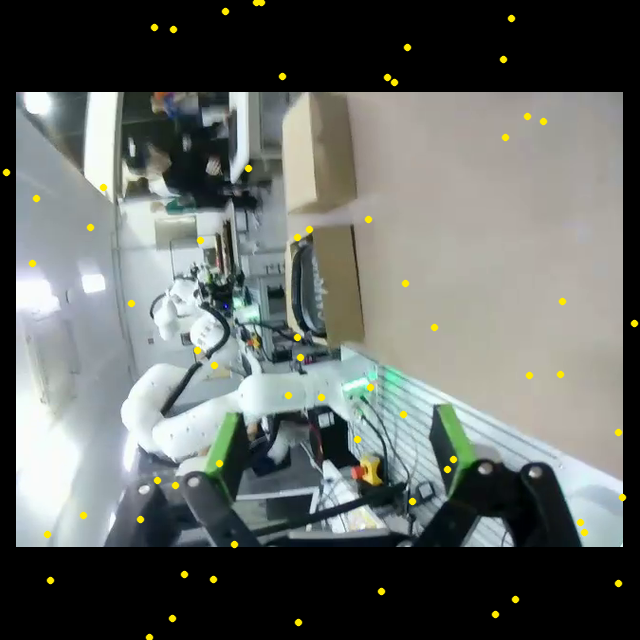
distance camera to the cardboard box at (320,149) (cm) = 60.6
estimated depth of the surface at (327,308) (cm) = 68.1
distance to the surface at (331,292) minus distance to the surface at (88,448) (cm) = -209.4
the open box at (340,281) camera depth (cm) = 68.2
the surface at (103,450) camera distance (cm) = 314.2
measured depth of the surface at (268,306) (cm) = 252.5
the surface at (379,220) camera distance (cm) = 59.4
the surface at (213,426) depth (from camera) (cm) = 84.0
